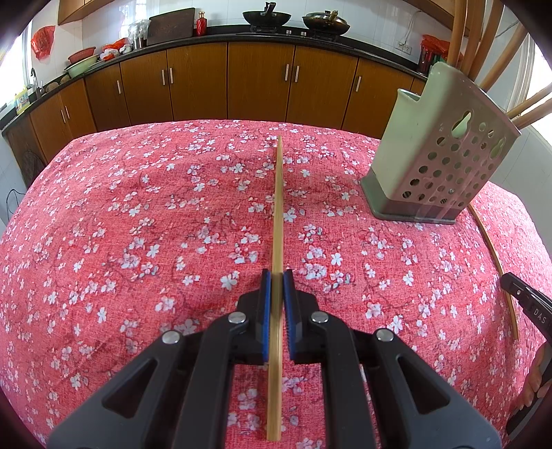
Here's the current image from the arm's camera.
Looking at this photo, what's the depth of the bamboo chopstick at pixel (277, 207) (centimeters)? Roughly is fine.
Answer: 16cm
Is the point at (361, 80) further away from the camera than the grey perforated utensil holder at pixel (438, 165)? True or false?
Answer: True
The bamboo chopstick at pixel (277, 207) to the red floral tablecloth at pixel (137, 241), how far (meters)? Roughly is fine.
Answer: 0.11m
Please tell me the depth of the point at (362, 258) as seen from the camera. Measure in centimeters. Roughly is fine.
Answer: 14cm
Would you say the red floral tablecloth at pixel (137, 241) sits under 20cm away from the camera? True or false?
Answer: True
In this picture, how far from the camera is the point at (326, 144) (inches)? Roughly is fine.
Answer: 9in
